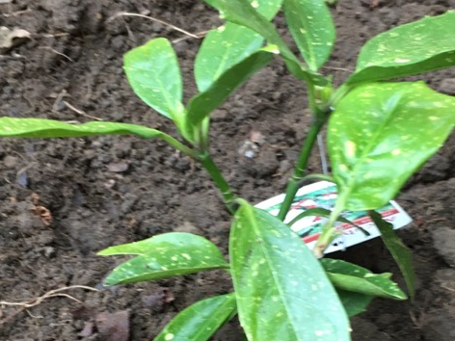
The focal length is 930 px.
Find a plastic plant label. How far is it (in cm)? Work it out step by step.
Pixel: (324, 204)
Edges: (256, 204), (405, 225)
Apparent span = sqrt((405 - 256)^2 + (225 - 204)^2) = 150 px
Real span: about 9.6 cm
Distance from the camera = focal length * real span / apparent span = 930 * 9.6 / 150 = 59.5 cm
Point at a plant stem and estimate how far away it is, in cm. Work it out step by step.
Pixel: (303, 160)
Edges: (281, 221), (322, 110)
Apparent span = sqrt((322 - 281)^2 + (221 - 110)^2) = 118 px
Real span: about 6.5 cm
Distance from the camera = focal length * real span / apparent span = 930 * 6.5 / 118 = 51.2 cm
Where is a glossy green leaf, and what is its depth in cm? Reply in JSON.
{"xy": [293, 318], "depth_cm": 44.8}
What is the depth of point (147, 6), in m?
0.73
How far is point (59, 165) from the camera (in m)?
0.67
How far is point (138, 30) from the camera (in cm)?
72.6
